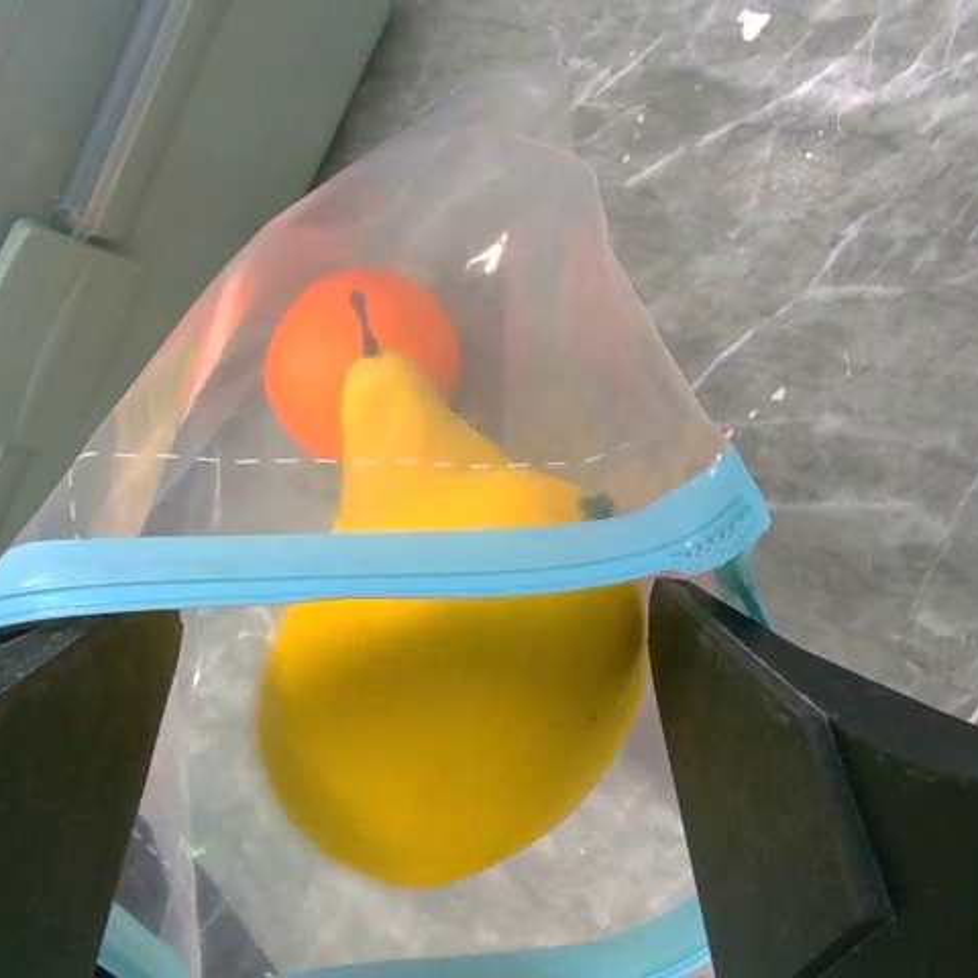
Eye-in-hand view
Which side of the fingers is the thin teal-blue zipper strip at (58, 579) on, and how far over?
A: 47 millimeters right
B: 47 millimeters left
B
